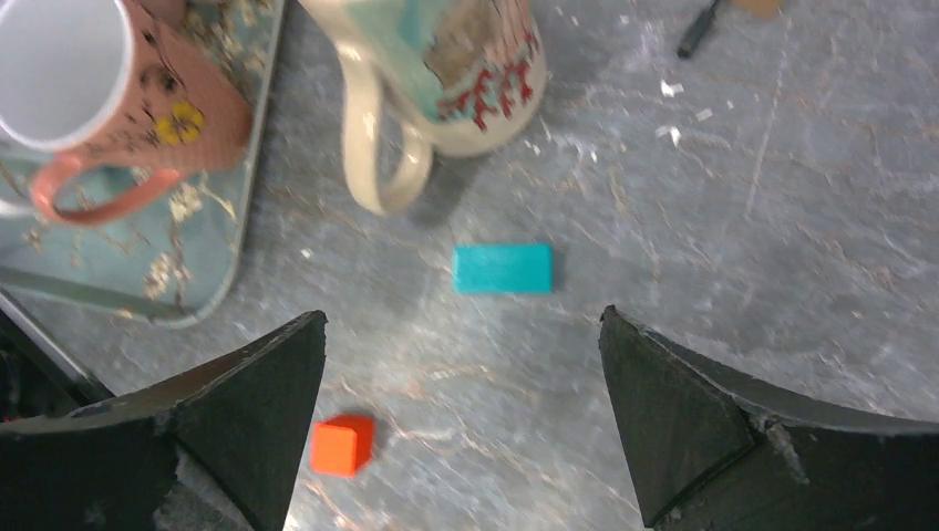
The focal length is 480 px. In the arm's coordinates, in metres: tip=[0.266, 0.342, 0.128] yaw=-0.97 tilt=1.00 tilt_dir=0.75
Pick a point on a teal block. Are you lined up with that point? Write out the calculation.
Teal block: at (494, 268)
Spot straight below the gripper: (512, 316)
Offset right in the image ~ -0.005 m
Offset up in the image ~ 0.024 m
Image right, in the arm's axes = (cos(yaw), sin(yaw)) = (cos(-0.97), sin(-0.97)) = (0.565, -0.825)
Image up, in the arm's axes = (-sin(yaw), cos(yaw)) = (0.825, 0.565)
Move = offset right * image right + offset up * image up = -0.005 * (0.565, -0.825) + 0.024 * (0.825, 0.565) = (0.017, 0.018) m
Target = tip + move = (0.266, 0.342) + (0.017, 0.018) = (0.283, 0.360) m
Distance to move = sqrt(0.017**2 + 0.018**2) = 0.025 m
Lined up (within 0.02 m)? 0.025 >= 0.02, so no
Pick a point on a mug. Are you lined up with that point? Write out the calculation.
Mug: at (451, 52)
Spot straight below the gripper: (512, 316)
Offset right in the image ~ -0.008 m
Offset up in the image ~ 0.098 m
Image right, in the arm's axes = (cos(yaw), sin(yaw)) = (cos(-0.97), sin(-0.97)) = (0.565, -0.825)
Image up, in the arm's axes = (-sin(yaw), cos(yaw)) = (0.825, 0.565)
Move = offset right * image right + offset up * image up = -0.008 * (0.565, -0.825) + 0.098 * (0.825, 0.565) = (0.076, 0.062) m
Target = tip + move = (0.266, 0.342) + (0.076, 0.062) = (0.342, 0.404) m
Distance to move = sqrt(0.076**2 + 0.062**2) = 0.098 m
Lined up (within 0.02 m)? 0.098 >= 0.02, so no
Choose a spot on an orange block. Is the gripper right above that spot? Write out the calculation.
Orange block: at (340, 454)
Spot straight below the gripper: (512, 316)
Offset right in the image ~ -0.091 m
Offset up in the image ~ -0.074 m
Image right, in the arm's axes = (cos(yaw), sin(yaw)) = (cos(-0.97), sin(-0.97)) = (0.565, -0.825)
Image up, in the arm's axes = (-sin(yaw), cos(yaw)) = (0.825, 0.565)
Move = offset right * image right + offset up * image up = -0.091 * (0.565, -0.825) + (-0.074) * (0.825, 0.565) = (-0.112, 0.033) m
Target = tip + move = (0.266, 0.342) + (-0.112, 0.033) = (0.154, 0.375) m
Distance to move = sqrt((-0.112)**2 + 0.033**2) = 0.117 m
Lined up (within 0.02 m)? 0.117 >= 0.02, so no
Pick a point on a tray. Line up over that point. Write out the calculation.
Tray: at (145, 266)
Spot straight below the gripper: (512, 316)
Offset right in the image ~ -0.245 m
Offset up in the image ~ 0.033 m
Image right, in the arm's axes = (cos(yaw), sin(yaw)) = (cos(-0.97), sin(-0.97)) = (0.565, -0.825)
Image up, in the arm's axes = (-sin(yaw), cos(yaw)) = (0.825, 0.565)
Move = offset right * image right + offset up * image up = -0.245 * (0.565, -0.825) + 0.033 * (0.825, 0.565) = (-0.111, 0.221) m
Target = tip + move = (0.266, 0.342) + (-0.111, 0.221) = (0.155, 0.563) m
Distance to move = sqrt((-0.111)**2 + 0.221**2) = 0.247 m
Lined up before moving (within 0.02 m)? 0.247 >= 0.02, so no
